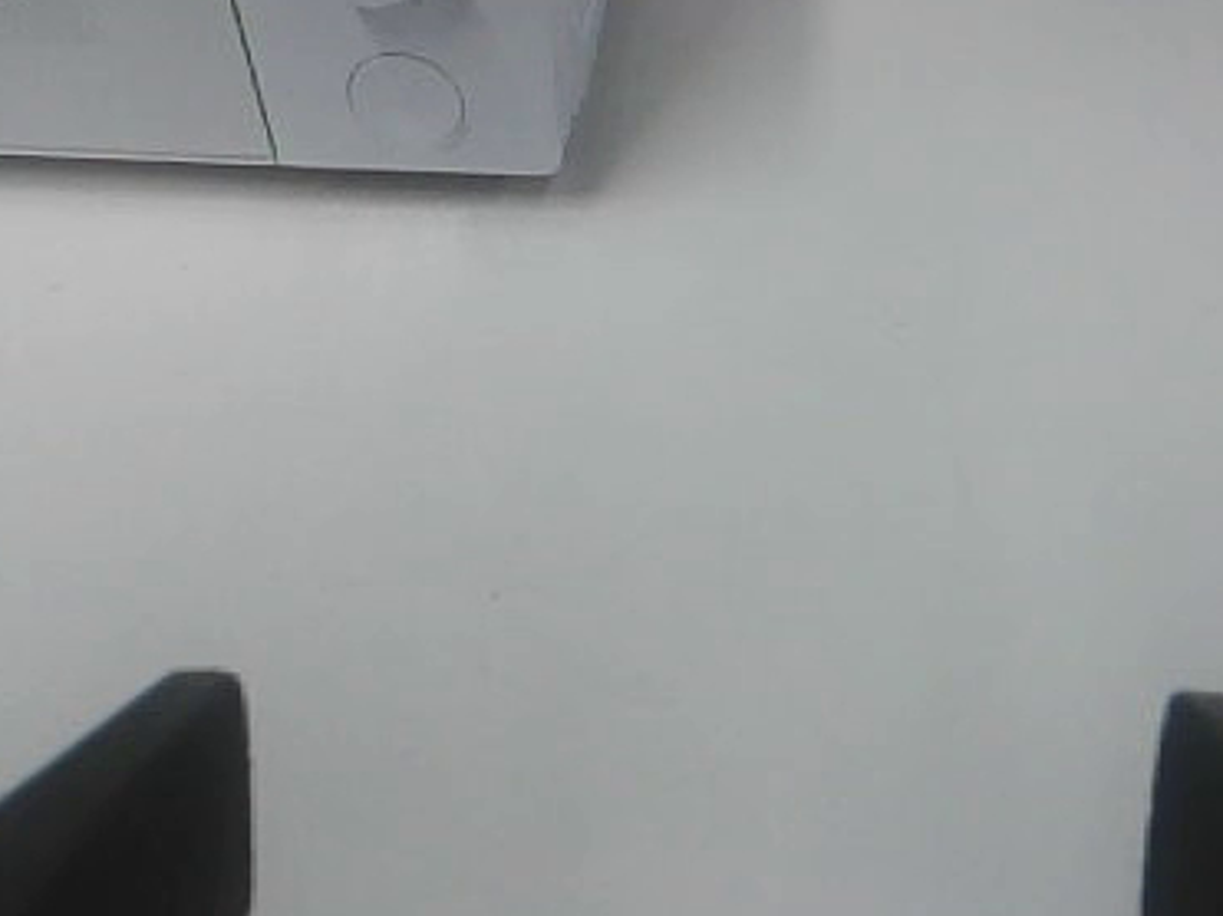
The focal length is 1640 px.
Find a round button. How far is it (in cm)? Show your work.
Pixel: (403, 100)
Endpoints: (351, 100), (463, 100)
Span in the image = 463 - 351 = 112 px
Actual span: about 3.5 cm
Depth = focal length * actual span / span in the image = 1640 * 3.5 / 112 = 51.2 cm
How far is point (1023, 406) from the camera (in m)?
0.470
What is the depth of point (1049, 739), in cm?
39.6
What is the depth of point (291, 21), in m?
0.489
